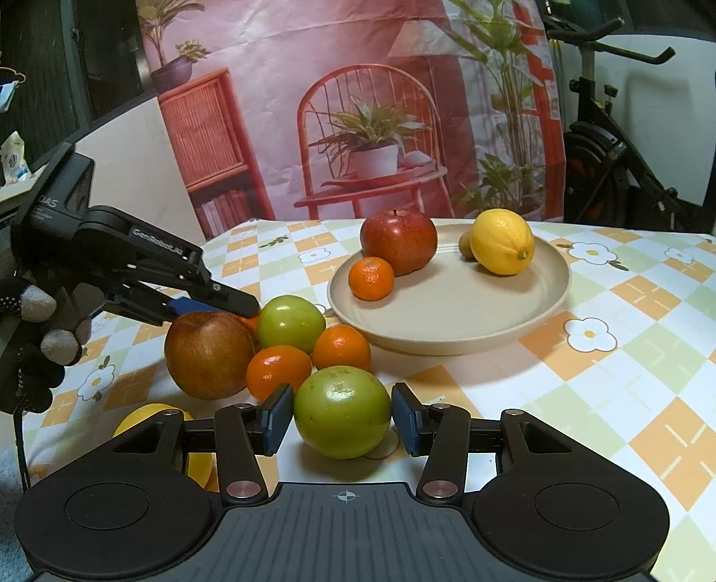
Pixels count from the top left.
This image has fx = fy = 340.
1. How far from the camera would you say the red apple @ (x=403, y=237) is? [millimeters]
roughly 274 mm
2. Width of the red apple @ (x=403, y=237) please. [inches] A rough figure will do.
roughly 3 in
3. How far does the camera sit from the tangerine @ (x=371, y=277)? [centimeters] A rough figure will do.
roughly 27 cm
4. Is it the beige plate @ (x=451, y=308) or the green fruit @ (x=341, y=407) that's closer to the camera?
the green fruit
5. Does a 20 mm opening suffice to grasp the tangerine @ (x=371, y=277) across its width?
nope
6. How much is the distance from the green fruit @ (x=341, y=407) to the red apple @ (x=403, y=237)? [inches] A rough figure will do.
roughly 7 in
